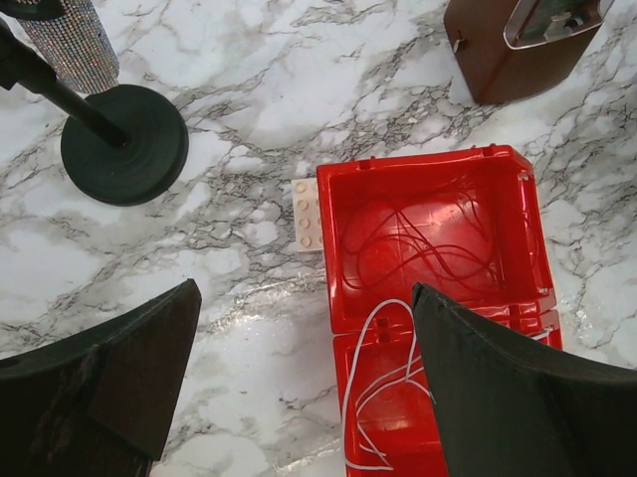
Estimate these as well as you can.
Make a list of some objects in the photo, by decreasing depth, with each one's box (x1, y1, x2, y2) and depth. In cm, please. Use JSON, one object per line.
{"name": "black round stand", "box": [61, 84, 188, 206], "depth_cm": 34.9}
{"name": "red plastic container", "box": [318, 146, 561, 477], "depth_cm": 34.5}
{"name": "beige toy brick", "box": [292, 178, 323, 251], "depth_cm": 33.6}
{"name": "silver glittery cup", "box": [18, 0, 119, 93], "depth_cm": 21.6}

